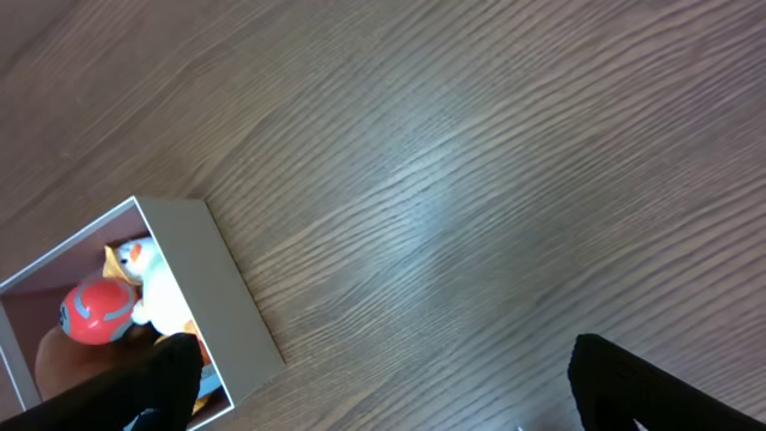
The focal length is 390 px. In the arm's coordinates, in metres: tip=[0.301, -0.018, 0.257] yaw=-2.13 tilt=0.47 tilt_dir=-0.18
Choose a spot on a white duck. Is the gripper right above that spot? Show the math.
White duck: pixel (160, 309)
Where the gripper would land: (434, 253)
Offset right in the image ≈ -0.232 m
Offset up in the image ≈ -0.050 m
Image right, in the arm's axes = (cos(yaw), sin(yaw)) = (cos(-2.13), sin(-2.13)) = (-0.531, -0.848)
Image up, in the arm's axes = (-sin(yaw), cos(yaw)) = (0.848, -0.531)
Move = offset right · image right + offset up · image up = -0.232 · (-0.531, -0.848) + (-0.050) · (0.848, -0.531) = (0.081, 0.223) m
Goal = tip + move = (0.301, -0.018) + (0.081, 0.223) = (0.382, 0.205) m
Length of the move = √(0.081² + 0.223²) = 0.237 m
Lined up (within 0.02 m)? 0.237 ≥ 0.02, so no
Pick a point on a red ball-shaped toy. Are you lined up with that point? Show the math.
Red ball-shaped toy: pixel (97, 305)
Where the gripper would land: (434, 253)
Offset right in the image ≈ -0.284 m
Offset up in the image ≈ -0.046 m
Image right, in the arm's axes = (cos(yaw), sin(yaw)) = (cos(-2.13), sin(-2.13)) = (-0.531, -0.848)
Image up, in the arm's axes = (-sin(yaw), cos(yaw)) = (0.848, -0.531)
Move = offset right · image right + offset up · image up = -0.284 · (-0.531, -0.848) + (-0.046) · (0.848, -0.531) = (0.112, 0.265) m
Goal = tip + move = (0.301, -0.018) + (0.112, 0.265) = (0.413, 0.247) m
Length of the move = √(0.112² + 0.265²) = 0.288 m
Lined up (within 0.02 m)? 0.288 ≥ 0.02, so no
